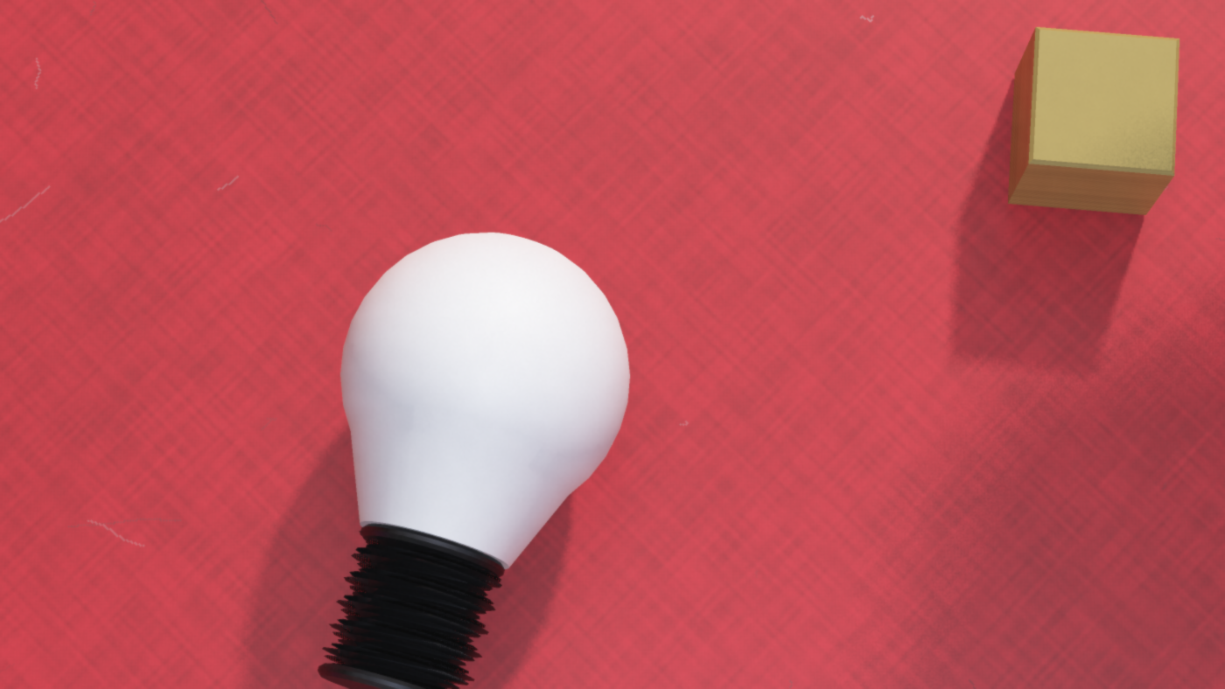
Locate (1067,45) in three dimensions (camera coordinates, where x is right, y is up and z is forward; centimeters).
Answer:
(7.9, 5.2, 43.8)

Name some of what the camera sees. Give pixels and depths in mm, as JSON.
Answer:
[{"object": "block", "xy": [1094, 121], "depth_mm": 435}]

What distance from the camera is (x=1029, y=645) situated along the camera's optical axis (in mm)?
439

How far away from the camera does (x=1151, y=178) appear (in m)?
0.436

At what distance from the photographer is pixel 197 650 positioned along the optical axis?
43.9 centimetres

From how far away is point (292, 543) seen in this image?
1.455ft

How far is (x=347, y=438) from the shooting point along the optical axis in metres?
0.448

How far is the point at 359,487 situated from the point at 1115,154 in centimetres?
14.2

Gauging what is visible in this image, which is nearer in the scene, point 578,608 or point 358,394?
point 358,394

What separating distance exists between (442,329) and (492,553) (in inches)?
1.50

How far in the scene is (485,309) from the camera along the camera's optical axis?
0.404 m

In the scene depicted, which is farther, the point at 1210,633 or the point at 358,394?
the point at 1210,633

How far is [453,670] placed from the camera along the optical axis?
16.02 inches

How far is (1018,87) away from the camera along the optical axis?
45.6 cm

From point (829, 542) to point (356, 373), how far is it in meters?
0.091

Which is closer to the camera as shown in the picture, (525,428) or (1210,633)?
(525,428)

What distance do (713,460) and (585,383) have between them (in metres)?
0.047

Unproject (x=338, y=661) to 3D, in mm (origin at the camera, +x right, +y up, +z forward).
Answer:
(-45, -52, 415)
